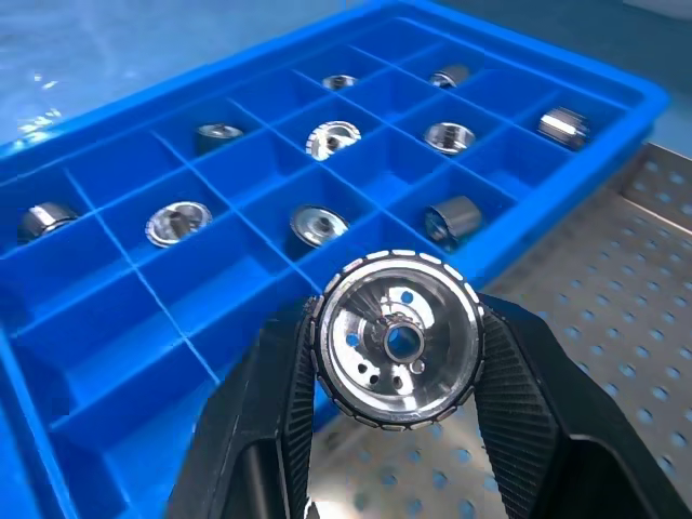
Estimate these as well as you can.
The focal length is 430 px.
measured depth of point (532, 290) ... 24 cm.
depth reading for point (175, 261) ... 22 cm.
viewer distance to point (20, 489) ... 13 cm.
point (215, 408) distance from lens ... 7 cm.
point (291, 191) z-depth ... 24 cm.
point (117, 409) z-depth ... 18 cm.
